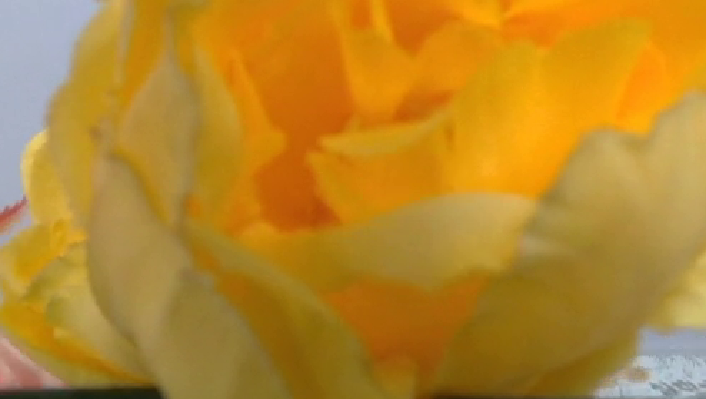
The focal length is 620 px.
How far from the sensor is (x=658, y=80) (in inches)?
3.08

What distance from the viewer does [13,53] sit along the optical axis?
399 mm

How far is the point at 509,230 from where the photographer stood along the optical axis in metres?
0.067

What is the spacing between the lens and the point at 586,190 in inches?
2.66

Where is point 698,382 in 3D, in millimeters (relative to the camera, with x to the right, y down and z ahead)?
(389, 207, 685)

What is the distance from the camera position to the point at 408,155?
72 millimetres

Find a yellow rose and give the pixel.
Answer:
[418,130]

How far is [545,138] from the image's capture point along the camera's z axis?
0.075 metres

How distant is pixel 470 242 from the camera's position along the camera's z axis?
0.220ft

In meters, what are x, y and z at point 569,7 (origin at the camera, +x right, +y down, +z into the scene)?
(0.027, -0.024, 0.078)

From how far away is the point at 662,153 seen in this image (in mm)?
70
